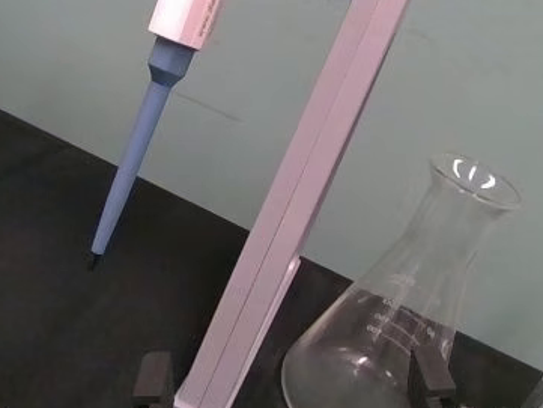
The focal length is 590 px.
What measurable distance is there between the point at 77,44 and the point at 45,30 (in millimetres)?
49

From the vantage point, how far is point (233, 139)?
2.310 feet

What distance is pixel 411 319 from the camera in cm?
26.7

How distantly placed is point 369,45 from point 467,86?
0.387 m

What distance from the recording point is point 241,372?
275mm

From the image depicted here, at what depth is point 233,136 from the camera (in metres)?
0.702

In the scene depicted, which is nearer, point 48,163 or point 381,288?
point 381,288

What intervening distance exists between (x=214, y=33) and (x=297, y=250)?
465 millimetres

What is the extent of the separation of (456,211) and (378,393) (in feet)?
0.297

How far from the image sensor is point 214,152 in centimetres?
72.3

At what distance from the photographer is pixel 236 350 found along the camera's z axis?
0.271m

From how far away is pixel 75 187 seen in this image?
422 mm

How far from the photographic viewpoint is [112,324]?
1.059ft

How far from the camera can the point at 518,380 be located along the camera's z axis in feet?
1.331

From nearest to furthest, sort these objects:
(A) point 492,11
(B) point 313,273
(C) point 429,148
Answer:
(B) point 313,273 → (A) point 492,11 → (C) point 429,148

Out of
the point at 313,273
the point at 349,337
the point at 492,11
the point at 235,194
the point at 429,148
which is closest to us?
the point at 349,337

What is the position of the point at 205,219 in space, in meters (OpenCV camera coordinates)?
(-0.050, 0.011, 0.444)

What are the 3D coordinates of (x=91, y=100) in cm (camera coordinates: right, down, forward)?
(-23.6, -13.6, 76.0)

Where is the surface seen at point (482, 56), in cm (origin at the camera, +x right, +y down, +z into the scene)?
(20.4, -14.3, 57.0)

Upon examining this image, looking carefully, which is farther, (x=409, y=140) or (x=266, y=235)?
(x=409, y=140)

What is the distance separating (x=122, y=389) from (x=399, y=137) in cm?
42.5

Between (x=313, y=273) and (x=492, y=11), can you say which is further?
(x=492, y=11)

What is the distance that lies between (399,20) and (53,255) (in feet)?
0.791
